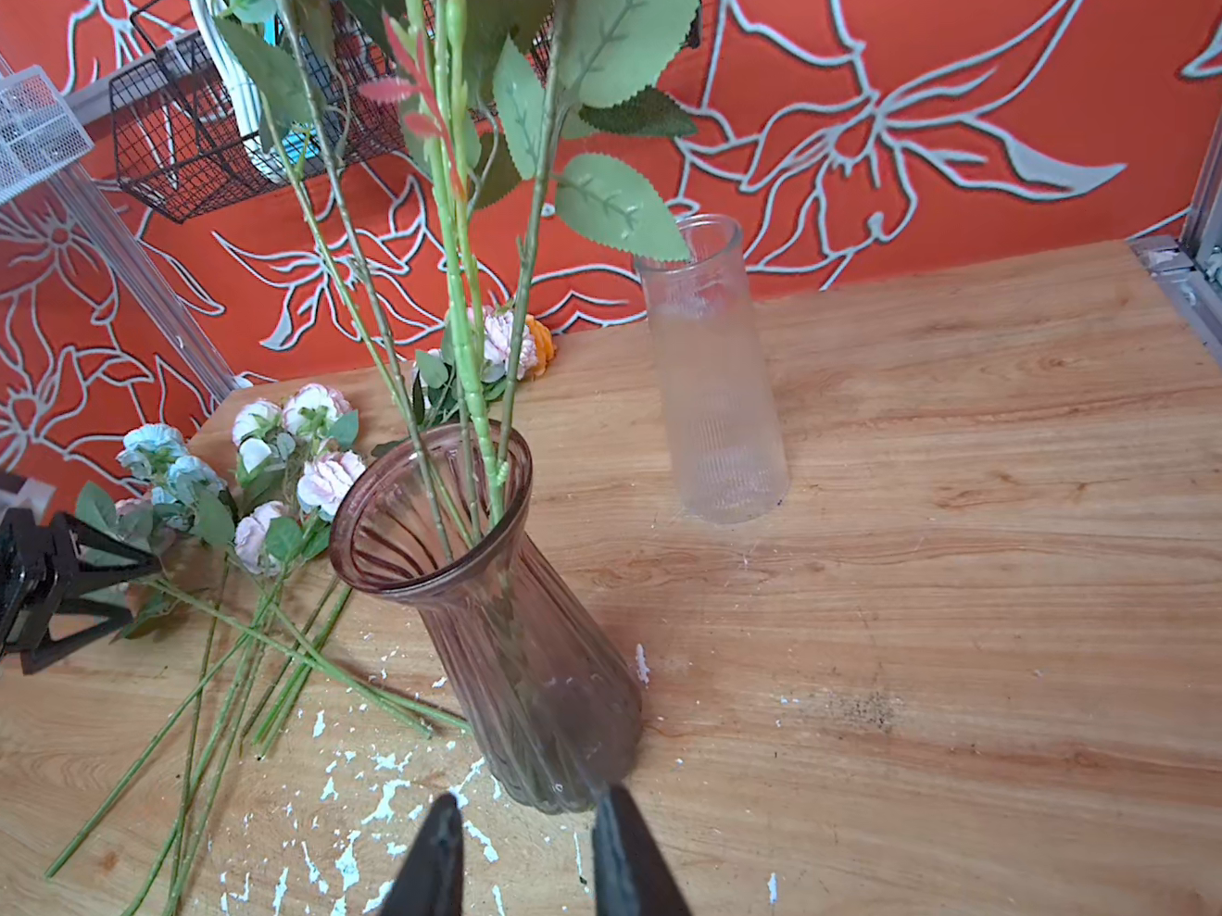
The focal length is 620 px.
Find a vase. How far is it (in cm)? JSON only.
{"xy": [537, 673], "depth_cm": 31.2}
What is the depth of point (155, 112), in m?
0.745
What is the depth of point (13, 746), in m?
0.592
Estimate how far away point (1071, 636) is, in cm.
34.5
